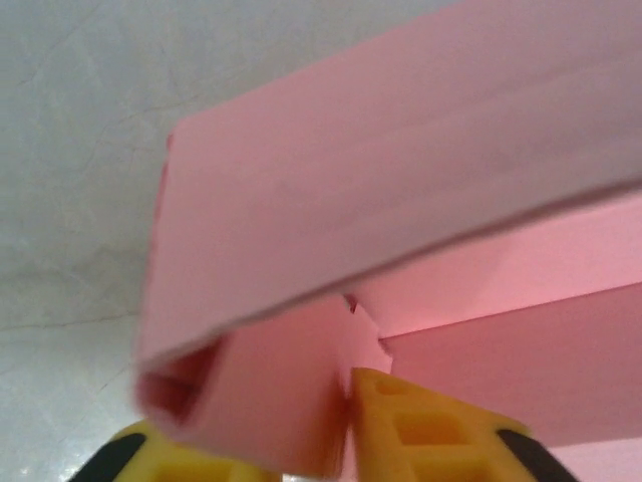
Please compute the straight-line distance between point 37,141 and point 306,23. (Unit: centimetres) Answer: roughly 8.1 centimetres
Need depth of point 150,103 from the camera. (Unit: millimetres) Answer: It's 105 millimetres away.
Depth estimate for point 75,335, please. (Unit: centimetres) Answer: I'd estimate 10.4 centimetres.
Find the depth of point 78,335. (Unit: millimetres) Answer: Around 104 millimetres.
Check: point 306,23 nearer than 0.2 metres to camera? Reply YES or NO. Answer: YES.
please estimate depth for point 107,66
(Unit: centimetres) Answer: Depth: 10.1 centimetres.
